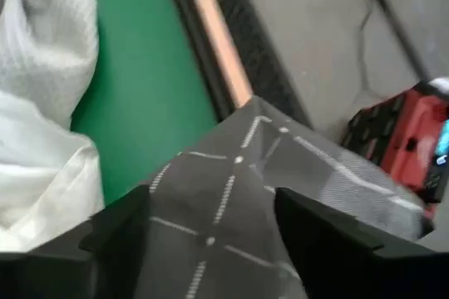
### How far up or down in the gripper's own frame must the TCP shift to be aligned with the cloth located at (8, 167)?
30 millimeters down

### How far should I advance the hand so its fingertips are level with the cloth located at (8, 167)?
~95 millimeters

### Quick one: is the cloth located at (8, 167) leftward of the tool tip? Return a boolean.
true

